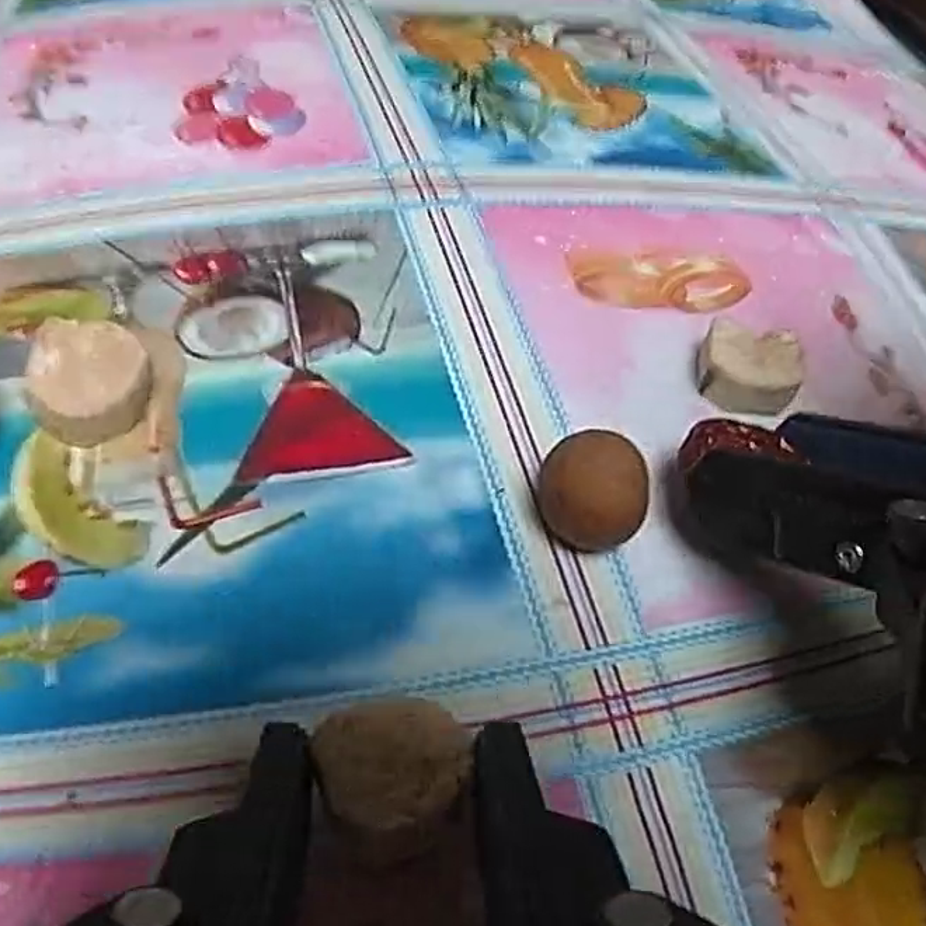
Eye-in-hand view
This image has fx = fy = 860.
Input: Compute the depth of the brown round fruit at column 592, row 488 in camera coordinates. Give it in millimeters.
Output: 148 millimeters.
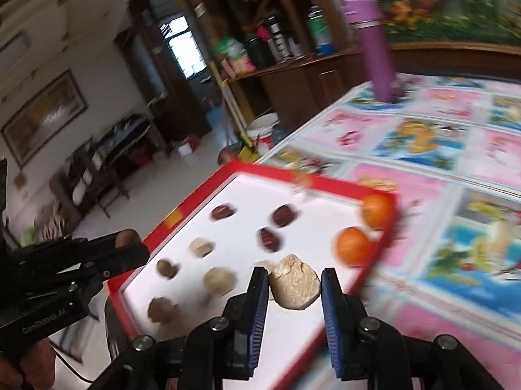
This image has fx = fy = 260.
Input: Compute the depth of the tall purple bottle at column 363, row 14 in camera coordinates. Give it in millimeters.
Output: 354 millimeters.
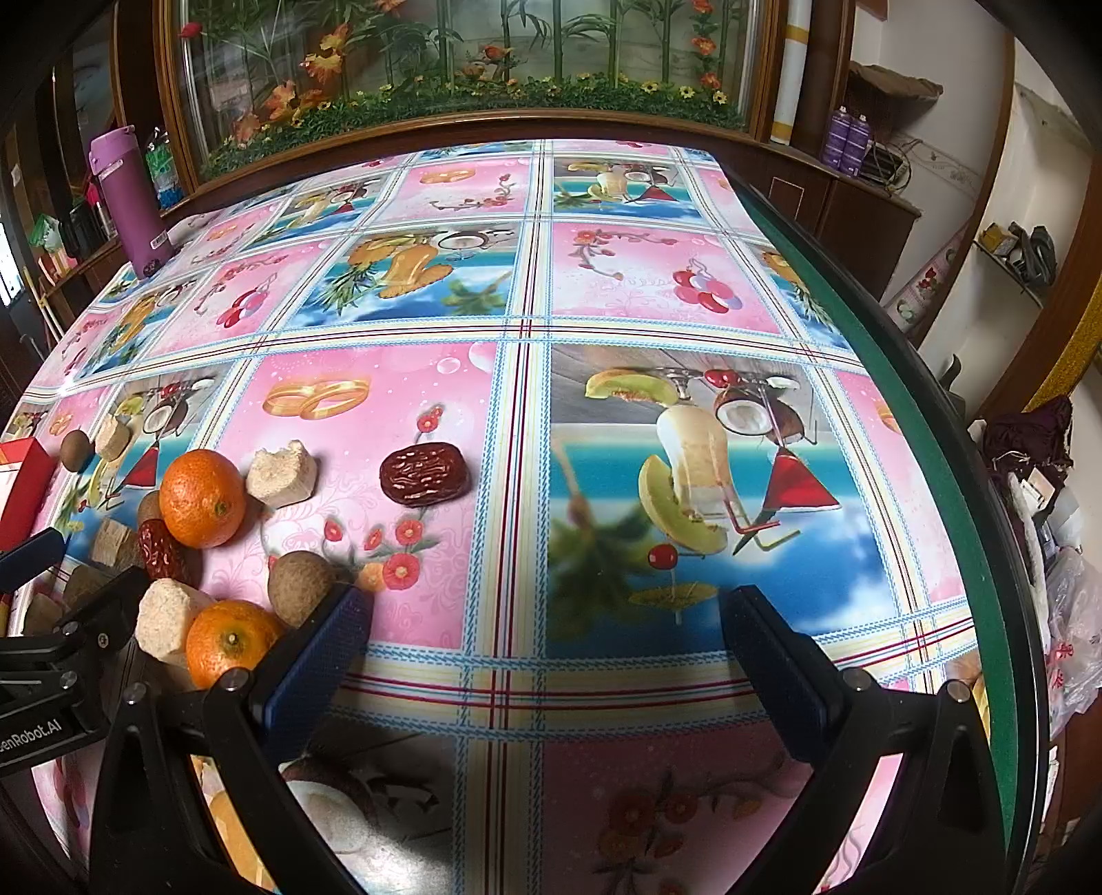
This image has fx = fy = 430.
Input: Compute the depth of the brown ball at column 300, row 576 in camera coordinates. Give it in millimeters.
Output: 95 millimeters.
